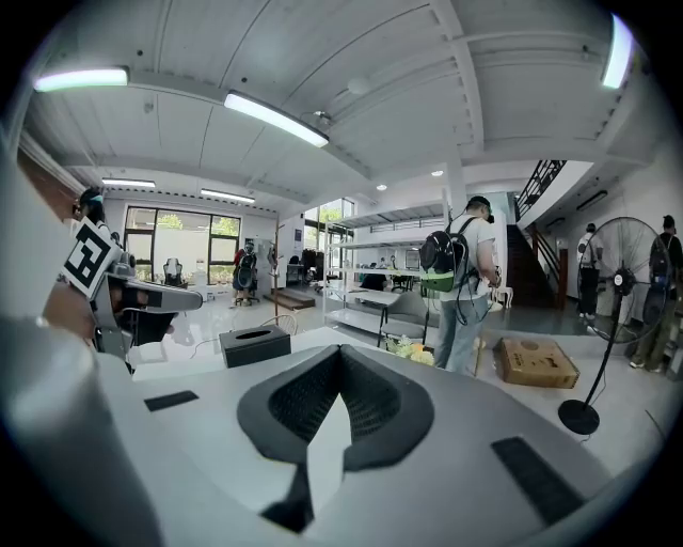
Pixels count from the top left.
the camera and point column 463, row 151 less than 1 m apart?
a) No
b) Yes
a
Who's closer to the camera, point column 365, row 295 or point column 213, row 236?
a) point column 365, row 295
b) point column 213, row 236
a
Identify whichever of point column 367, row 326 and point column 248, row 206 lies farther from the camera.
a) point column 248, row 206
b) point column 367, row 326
a
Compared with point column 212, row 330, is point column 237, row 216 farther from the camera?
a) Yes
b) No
a
